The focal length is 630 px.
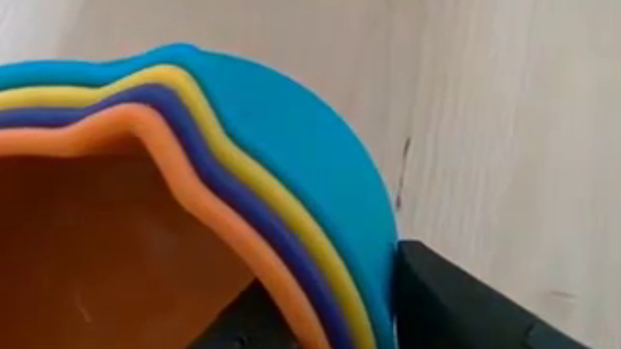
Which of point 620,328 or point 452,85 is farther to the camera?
point 452,85

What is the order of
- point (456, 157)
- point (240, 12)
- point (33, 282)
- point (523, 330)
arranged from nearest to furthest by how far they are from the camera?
1. point (523, 330)
2. point (33, 282)
3. point (456, 157)
4. point (240, 12)

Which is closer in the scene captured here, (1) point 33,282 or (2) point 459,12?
(1) point 33,282

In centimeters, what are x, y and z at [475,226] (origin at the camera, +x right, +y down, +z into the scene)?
(4.2, 1.3, 16.1)

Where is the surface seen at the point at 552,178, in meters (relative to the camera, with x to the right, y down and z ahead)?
(0.063, 0.001, 0.162)

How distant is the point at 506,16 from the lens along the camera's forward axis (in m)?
0.18

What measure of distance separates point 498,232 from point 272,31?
0.09 metres

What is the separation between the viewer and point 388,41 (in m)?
0.18

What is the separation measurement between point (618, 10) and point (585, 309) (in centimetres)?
8.5

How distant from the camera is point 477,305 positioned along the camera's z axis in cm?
8.0

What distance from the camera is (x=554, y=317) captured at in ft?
0.49

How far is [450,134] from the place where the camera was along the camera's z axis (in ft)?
0.56

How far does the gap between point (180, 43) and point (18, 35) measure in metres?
0.06

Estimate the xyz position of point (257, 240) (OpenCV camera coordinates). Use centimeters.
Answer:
(-0.7, 0.8, 7.8)

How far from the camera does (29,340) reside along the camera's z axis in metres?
0.11

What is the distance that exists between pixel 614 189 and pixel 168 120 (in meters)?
0.12

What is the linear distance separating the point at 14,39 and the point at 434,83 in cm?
13.6

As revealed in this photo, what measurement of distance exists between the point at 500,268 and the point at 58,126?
113 millimetres

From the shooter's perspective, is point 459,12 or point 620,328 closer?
point 620,328

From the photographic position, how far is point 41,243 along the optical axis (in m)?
0.11

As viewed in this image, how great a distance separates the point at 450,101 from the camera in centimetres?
17.4

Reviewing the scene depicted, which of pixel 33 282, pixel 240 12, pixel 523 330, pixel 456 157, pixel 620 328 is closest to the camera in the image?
pixel 523 330

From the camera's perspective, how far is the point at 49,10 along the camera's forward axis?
8.03 inches
